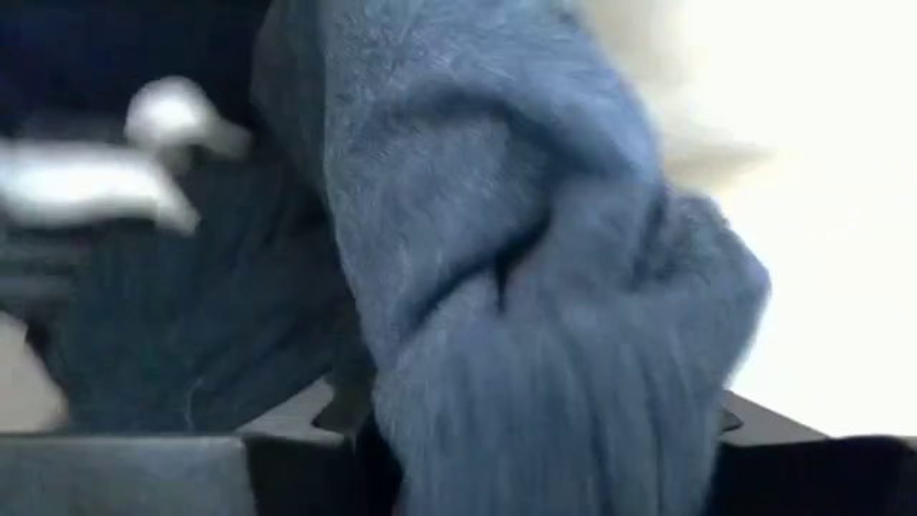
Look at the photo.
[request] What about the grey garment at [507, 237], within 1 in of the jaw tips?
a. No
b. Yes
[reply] a
